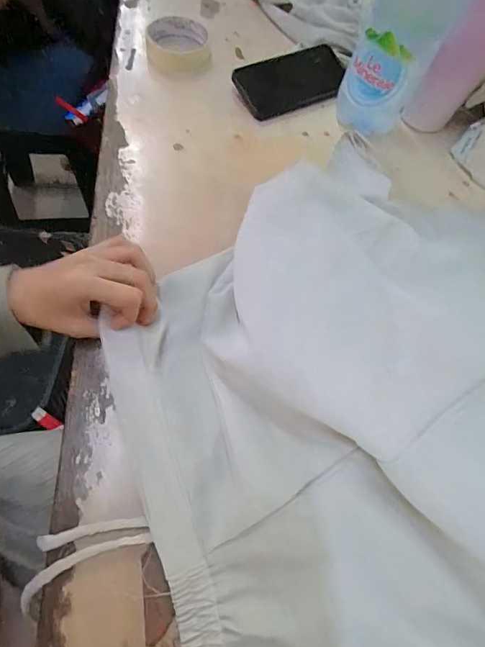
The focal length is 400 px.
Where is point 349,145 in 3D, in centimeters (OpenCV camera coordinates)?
(12.9, -21.6, 47.6)

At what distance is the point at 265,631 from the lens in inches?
10.87

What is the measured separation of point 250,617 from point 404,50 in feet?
1.690

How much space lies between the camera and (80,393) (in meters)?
0.325

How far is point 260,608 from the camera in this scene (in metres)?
0.282

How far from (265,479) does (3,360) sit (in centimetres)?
49.5

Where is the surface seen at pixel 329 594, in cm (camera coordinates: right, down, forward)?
(5.8, 18.0, 28.5)

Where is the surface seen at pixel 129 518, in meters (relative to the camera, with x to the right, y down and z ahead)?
(-0.081, 0.138, 0.292)

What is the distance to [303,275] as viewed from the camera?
360mm

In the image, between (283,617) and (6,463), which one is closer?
(283,617)

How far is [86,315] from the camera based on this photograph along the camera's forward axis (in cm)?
31.4

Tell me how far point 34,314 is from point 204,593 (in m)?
0.235

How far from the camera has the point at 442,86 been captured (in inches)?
17.93

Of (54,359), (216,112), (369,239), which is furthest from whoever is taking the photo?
(54,359)

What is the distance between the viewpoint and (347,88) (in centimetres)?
45.9

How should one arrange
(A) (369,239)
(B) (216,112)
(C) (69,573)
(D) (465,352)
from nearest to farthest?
(C) (69,573)
(D) (465,352)
(A) (369,239)
(B) (216,112)

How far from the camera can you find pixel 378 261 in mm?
376

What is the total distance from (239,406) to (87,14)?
0.734 metres

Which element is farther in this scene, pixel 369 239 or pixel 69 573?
pixel 369 239

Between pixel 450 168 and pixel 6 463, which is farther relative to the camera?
pixel 450 168

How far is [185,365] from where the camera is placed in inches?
13.24

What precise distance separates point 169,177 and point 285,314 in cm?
21.2

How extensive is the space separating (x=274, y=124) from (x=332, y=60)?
0.436 ft
